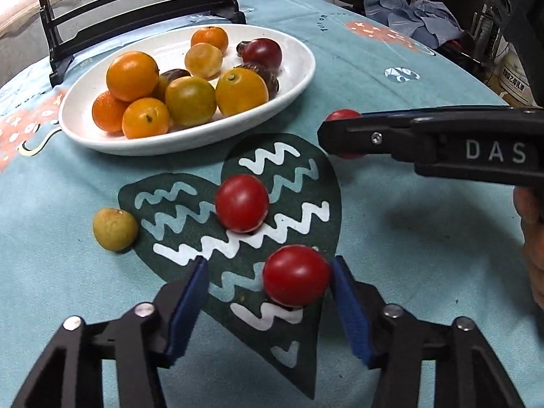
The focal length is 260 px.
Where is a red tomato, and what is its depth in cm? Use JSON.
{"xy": [294, 273], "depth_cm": 10.6}
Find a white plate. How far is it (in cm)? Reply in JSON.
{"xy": [168, 49], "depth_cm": 28.7}
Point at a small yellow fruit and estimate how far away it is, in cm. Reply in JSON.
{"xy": [114, 227], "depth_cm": 12.4}
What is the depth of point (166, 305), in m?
0.078
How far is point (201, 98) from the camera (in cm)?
17.1
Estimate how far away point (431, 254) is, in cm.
13.3
